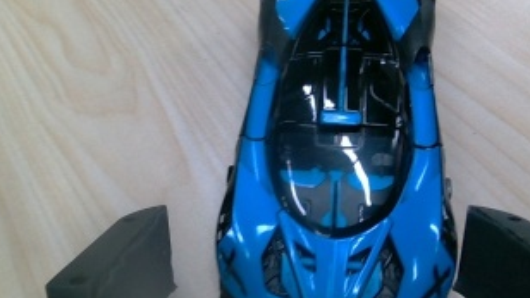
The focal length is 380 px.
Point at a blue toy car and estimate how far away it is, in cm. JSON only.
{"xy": [336, 235], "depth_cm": 10.5}
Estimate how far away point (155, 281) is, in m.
0.09
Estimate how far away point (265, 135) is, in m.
0.12
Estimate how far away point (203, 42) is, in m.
0.18
